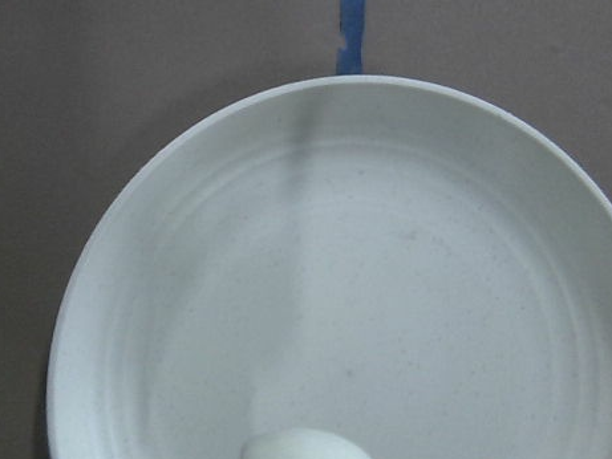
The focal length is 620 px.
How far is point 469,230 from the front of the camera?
0.23 m

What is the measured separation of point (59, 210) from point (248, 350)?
8.7 cm

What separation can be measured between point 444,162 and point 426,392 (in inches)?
3.28

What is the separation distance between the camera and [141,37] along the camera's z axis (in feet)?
0.75

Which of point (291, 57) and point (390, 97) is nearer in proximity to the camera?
point (390, 97)

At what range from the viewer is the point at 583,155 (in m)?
0.24

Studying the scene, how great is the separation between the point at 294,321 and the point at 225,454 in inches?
2.07

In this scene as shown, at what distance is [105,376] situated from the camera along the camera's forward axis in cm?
20.8

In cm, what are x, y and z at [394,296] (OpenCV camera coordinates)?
(3.2, 2.4, 23.0)

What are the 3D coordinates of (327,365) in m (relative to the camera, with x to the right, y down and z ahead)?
(0.007, 0.049, 0.226)

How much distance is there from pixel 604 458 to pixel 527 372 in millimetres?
38

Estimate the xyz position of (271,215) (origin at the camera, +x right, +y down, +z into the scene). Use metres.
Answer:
(-0.013, -0.005, 0.225)

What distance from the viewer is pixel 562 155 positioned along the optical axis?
21.4 cm

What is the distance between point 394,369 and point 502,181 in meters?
0.08

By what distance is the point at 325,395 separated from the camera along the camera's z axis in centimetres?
22.5

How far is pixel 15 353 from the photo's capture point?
21.9 cm

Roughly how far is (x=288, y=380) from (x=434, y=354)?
54 millimetres

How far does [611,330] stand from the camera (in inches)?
8.86

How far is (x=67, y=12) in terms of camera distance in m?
0.23
